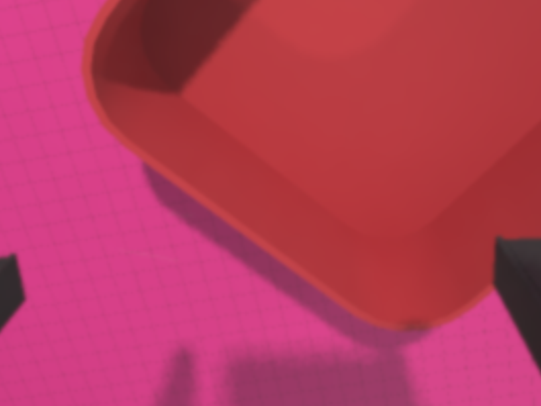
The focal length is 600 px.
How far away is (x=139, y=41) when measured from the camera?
210 millimetres

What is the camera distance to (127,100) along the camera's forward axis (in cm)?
18.6

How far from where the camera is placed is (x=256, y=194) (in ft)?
0.672

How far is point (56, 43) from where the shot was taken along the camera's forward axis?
0.714ft
